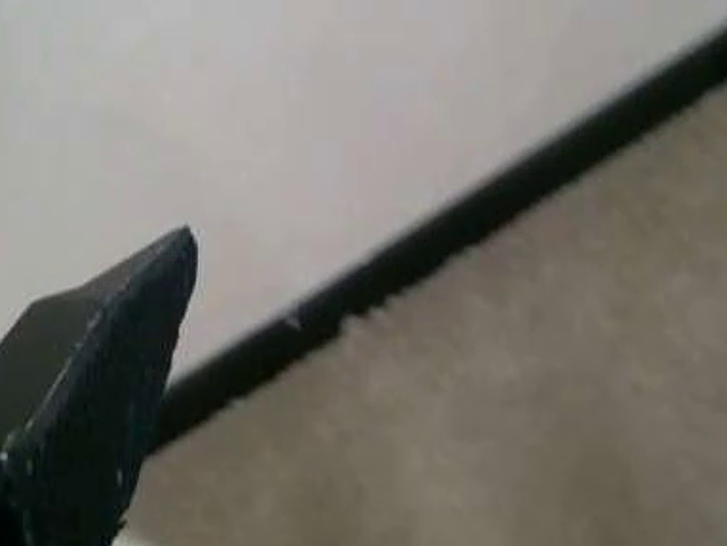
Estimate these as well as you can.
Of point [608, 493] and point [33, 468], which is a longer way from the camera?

Point [608, 493], I'd say.

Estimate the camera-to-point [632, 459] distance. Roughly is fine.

Somewhere near 19 inches.

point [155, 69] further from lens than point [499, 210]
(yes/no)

no

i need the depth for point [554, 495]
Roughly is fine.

It's roughly 19 inches from the lens.

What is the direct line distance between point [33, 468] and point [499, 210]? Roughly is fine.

Roughly 22 inches in a straight line.

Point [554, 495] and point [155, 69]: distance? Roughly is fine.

~15 inches

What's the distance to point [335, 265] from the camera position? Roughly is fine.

Looks like 23 inches.

